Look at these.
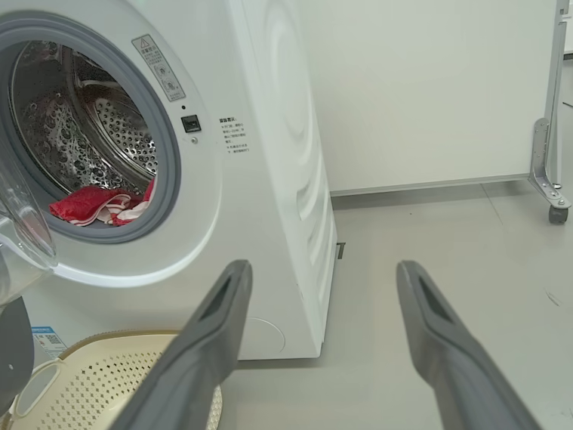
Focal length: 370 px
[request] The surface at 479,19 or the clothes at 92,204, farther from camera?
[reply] The surface at 479,19
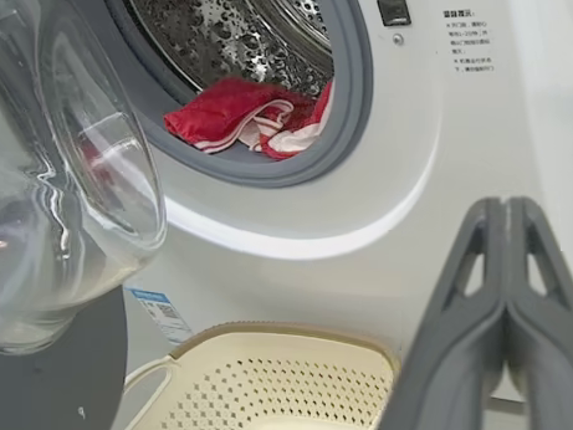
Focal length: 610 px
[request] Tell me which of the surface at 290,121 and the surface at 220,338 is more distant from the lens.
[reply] The surface at 220,338
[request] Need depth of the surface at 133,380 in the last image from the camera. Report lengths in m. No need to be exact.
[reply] Approximately 0.67 metres
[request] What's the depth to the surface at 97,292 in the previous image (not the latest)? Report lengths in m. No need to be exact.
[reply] Approximately 0.64 metres
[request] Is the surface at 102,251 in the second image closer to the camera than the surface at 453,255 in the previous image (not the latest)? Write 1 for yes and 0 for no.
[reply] 1
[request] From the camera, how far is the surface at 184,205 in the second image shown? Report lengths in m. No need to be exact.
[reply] Approximately 0.69 metres
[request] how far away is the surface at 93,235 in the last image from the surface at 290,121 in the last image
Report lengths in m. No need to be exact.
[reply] Approximately 0.25 metres
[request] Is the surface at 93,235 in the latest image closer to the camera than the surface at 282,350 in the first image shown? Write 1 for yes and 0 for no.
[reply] 1
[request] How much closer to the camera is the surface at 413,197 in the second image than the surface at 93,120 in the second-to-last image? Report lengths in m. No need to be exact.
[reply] 0.21 metres
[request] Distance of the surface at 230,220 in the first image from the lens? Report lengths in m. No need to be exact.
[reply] Approximately 0.51 metres
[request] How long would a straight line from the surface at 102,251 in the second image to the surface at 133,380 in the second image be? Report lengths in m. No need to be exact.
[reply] Approximately 0.28 metres
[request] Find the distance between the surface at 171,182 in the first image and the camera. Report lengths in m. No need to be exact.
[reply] Approximately 0.52 metres
